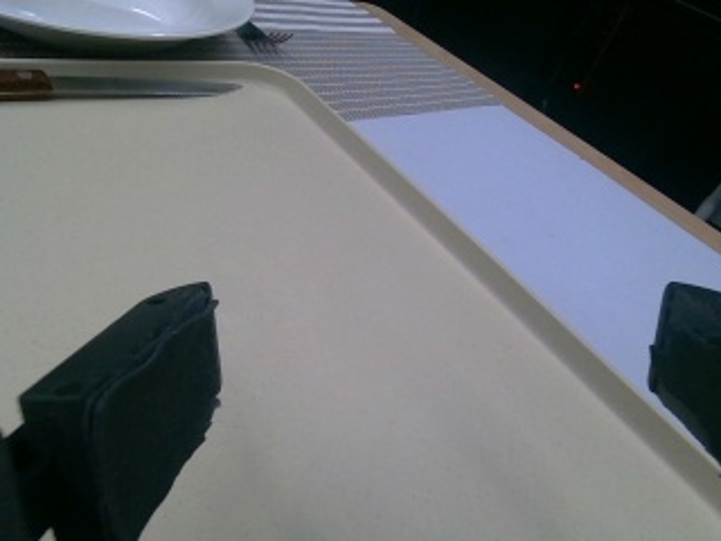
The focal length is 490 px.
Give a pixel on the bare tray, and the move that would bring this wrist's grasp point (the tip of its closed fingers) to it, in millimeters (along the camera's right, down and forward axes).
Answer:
(143, 204), offset (-111, -36, 110)

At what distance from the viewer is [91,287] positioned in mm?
183

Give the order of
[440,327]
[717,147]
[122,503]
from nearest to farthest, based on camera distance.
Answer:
1. [122,503]
2. [440,327]
3. [717,147]

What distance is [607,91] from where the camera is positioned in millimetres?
1628

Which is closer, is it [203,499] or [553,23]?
[203,499]

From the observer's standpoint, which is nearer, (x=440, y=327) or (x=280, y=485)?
(x=280, y=485)

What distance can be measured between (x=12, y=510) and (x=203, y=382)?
3.2 cm

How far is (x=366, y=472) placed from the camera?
6.19 inches

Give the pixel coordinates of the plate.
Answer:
(109, 19)

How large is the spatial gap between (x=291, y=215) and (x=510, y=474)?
0.493ft

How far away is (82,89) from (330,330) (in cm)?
19.3

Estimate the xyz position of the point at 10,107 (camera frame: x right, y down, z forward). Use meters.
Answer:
(-0.168, -0.079, 0.246)

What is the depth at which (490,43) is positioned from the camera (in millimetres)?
1646

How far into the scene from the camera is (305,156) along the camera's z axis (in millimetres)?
283

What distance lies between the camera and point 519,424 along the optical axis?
18.4cm

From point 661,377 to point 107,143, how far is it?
9.96 inches

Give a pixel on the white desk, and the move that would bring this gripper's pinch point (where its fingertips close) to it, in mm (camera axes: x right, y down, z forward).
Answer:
[523,213], offset (89, -44, 199)

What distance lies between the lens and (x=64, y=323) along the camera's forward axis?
17.0 centimetres

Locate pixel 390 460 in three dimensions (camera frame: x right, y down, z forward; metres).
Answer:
(0.010, 0.063, 0.162)

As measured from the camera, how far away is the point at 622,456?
0.184m
